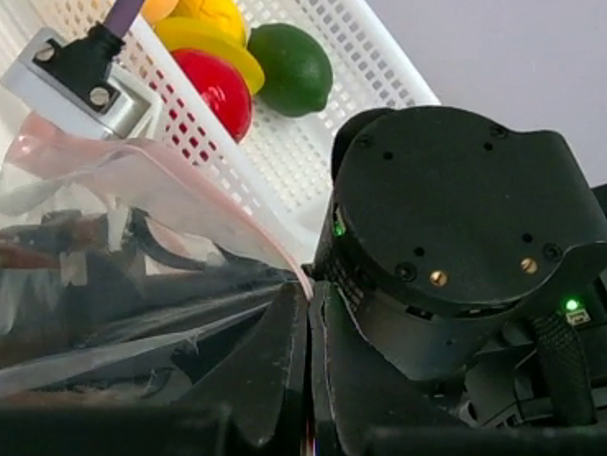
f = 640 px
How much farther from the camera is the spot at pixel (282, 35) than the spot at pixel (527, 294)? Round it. 38 cm
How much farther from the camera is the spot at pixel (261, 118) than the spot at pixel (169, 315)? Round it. 40 cm
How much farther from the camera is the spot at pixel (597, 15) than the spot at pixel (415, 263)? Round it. 46 cm
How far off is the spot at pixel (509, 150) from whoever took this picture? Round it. 16 cm
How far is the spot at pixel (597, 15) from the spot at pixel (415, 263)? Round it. 56 cm
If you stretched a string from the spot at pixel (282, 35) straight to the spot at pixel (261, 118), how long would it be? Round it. 7 cm
